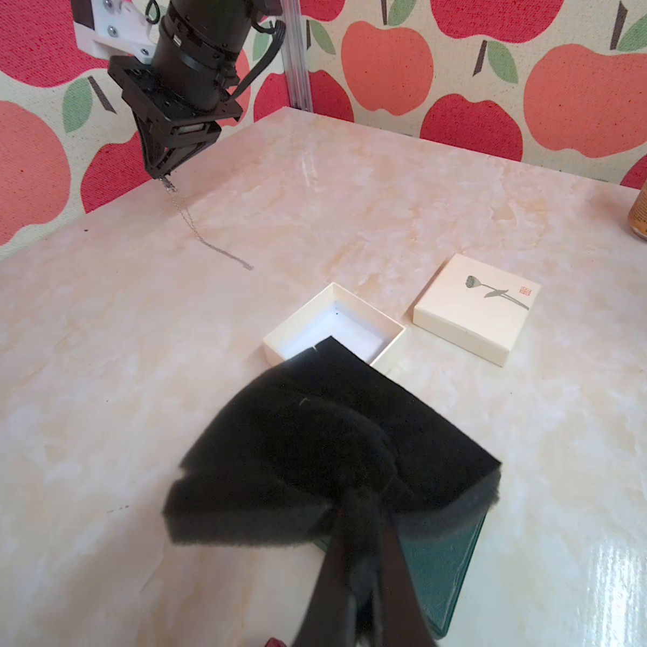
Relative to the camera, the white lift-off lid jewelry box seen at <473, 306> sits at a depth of 32.3 cm.
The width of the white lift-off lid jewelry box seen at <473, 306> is 8.7 cm.
